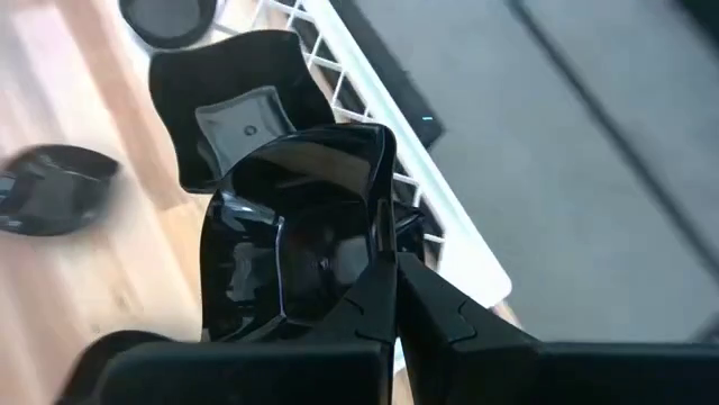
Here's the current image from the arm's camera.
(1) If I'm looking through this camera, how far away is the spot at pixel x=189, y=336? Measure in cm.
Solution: 32.8
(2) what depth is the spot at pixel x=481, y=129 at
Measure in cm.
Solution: 148.3
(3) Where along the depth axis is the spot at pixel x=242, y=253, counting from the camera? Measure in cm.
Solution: 14.7
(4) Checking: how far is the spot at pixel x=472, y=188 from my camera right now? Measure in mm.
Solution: 1388
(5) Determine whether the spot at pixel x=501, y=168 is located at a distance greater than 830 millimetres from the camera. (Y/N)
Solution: Y
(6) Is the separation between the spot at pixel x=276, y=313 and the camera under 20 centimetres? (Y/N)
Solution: Y
